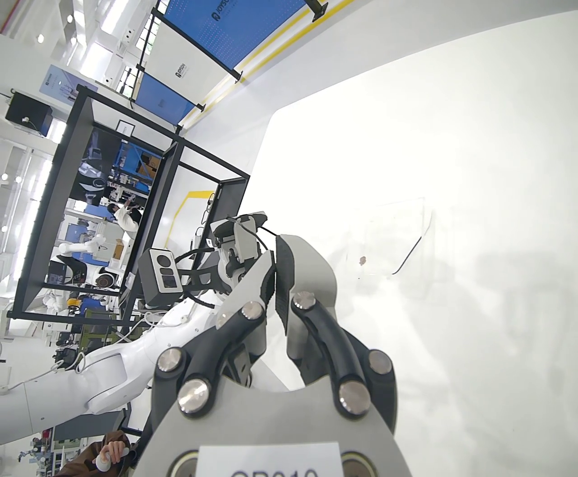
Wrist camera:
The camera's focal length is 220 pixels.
The front-to-back separation from pixel [418, 190] back to pixel [417, 26] is 31.2 inches.
Of pixel [496, 422] and pixel [205, 111], the lower depth value goes to pixel [496, 422].
When pixel [284, 229] and pixel [90, 19] are compared by distance to the camera, the closer is pixel [284, 229].
The distance between the camera and pixel [67, 80] comes out to 107.0 inches.
A straight line from pixel [90, 19] to pixel [496, 422] would be 238.2 inches long.
